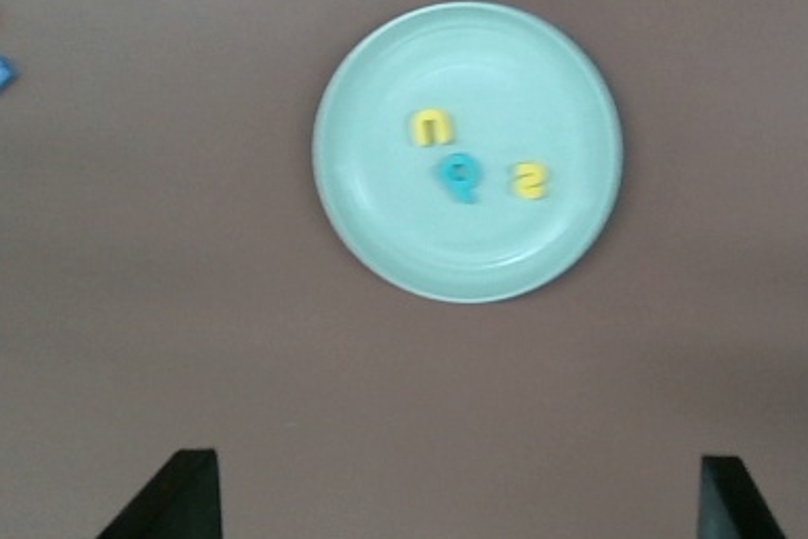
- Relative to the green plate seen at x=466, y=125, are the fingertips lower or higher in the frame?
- The fingertips are lower in the frame.
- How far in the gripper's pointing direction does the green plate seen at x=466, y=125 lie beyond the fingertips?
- Roughly 15.5 inches ahead of the tips.
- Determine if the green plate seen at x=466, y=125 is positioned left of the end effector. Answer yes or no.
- Yes
